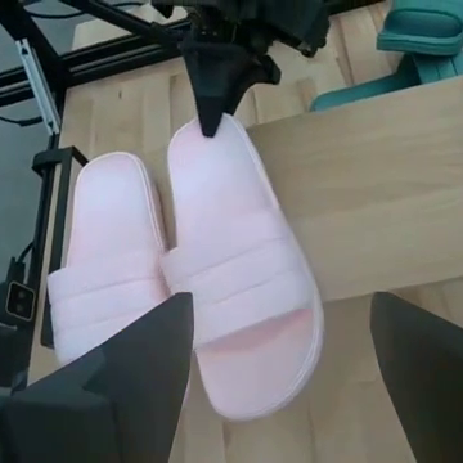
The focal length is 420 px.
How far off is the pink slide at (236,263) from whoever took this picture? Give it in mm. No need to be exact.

298 millimeters

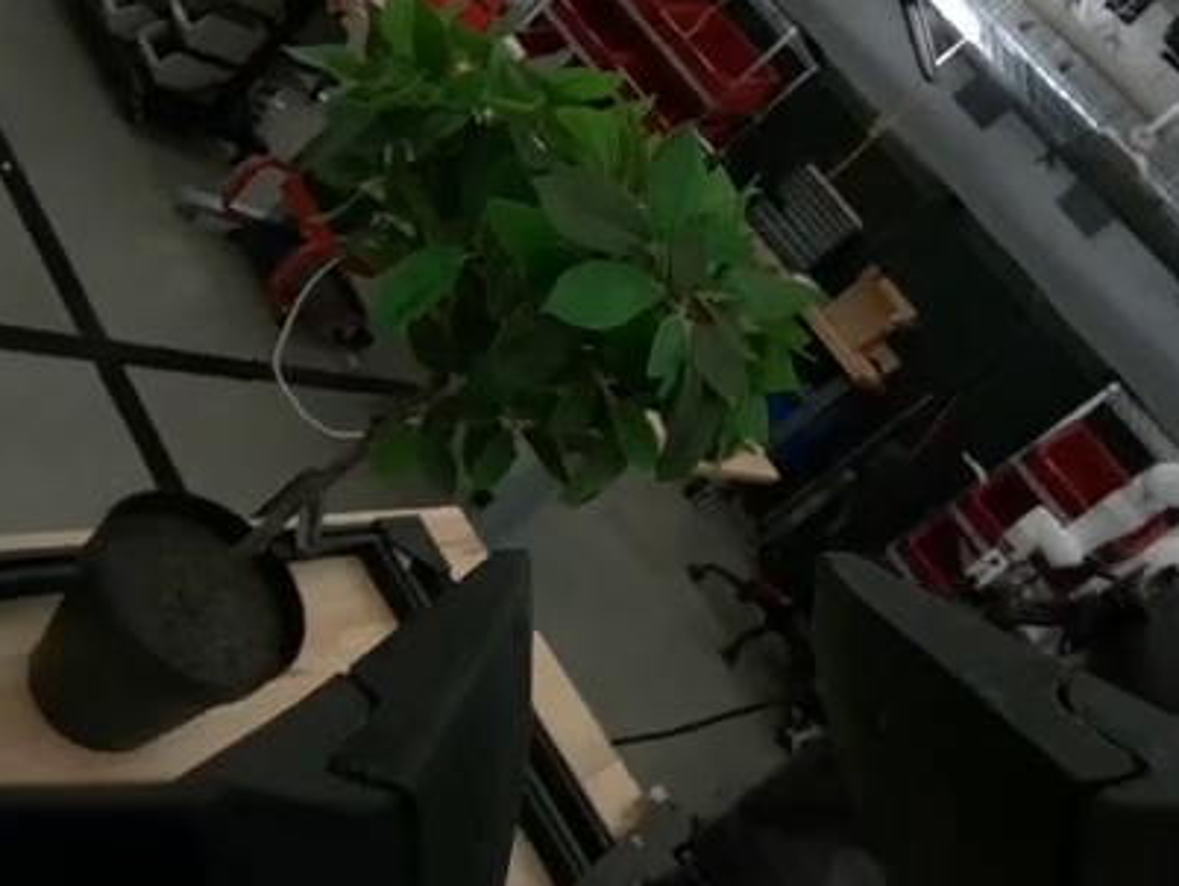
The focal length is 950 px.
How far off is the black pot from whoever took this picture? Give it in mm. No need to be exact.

458 millimeters

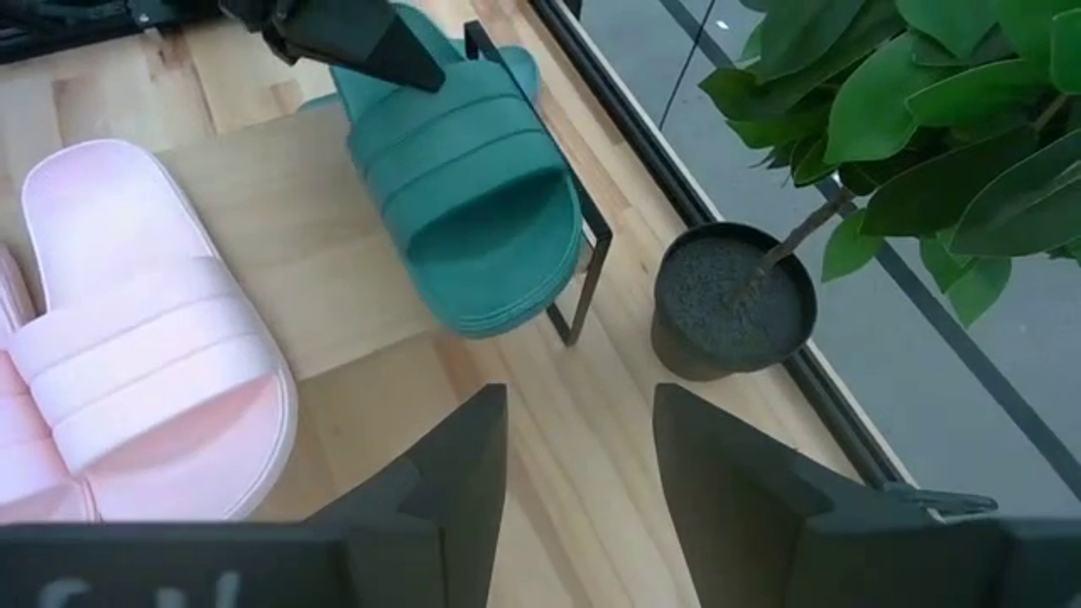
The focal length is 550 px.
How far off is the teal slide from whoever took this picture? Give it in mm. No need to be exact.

269 millimeters

